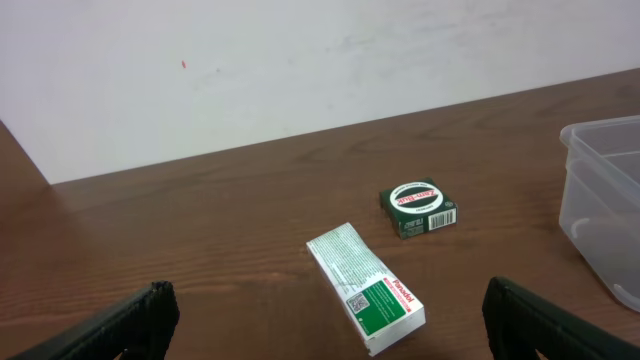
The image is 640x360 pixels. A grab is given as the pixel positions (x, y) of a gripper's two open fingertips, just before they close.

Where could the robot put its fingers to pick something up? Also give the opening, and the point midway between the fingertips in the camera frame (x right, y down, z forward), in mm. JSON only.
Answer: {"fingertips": [[378, 199], [415, 241]], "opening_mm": 84, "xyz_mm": [80, 41, 358]}

